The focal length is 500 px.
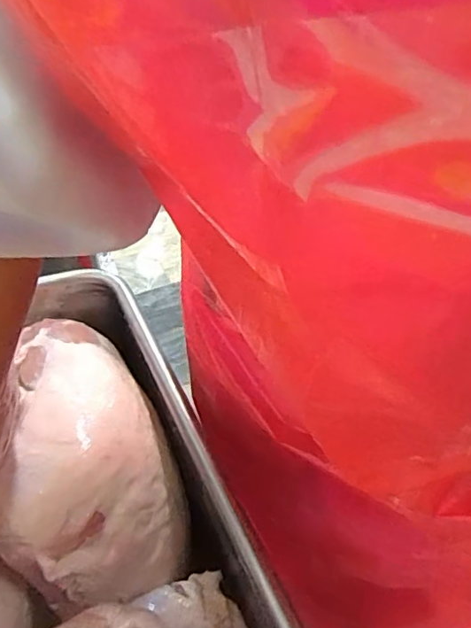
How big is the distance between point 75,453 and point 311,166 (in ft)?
1.48

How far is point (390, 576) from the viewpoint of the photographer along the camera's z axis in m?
0.44

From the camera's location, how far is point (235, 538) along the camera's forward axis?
413 millimetres

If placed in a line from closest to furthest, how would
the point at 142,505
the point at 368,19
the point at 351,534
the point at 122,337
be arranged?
1. the point at 368,19
2. the point at 351,534
3. the point at 142,505
4. the point at 122,337

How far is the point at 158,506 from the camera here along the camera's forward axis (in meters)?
0.52

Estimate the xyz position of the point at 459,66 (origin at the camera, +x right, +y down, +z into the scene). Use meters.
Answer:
(0.034, -0.037, 0.071)

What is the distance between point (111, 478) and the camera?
0.49m

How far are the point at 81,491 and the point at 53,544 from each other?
45mm

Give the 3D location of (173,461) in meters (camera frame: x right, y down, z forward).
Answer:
(-0.067, 0.162, 0.574)

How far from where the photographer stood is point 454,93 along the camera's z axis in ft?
0.24

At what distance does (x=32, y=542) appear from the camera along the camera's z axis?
44.9 centimetres

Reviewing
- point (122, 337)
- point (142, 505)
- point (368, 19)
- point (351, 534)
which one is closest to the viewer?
point (368, 19)

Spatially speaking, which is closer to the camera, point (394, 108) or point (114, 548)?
point (394, 108)

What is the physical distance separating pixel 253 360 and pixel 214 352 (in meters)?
0.05

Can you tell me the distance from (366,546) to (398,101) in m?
0.44

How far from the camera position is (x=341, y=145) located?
91 mm

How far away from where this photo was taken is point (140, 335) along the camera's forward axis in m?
0.57

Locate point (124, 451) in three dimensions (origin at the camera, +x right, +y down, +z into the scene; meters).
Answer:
(-0.106, 0.132, 0.510)

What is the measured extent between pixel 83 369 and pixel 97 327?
0.10 meters

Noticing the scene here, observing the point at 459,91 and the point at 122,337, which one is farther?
the point at 122,337

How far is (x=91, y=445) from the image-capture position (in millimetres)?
498

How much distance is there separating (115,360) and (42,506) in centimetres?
18.3

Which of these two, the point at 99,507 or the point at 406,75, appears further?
the point at 99,507
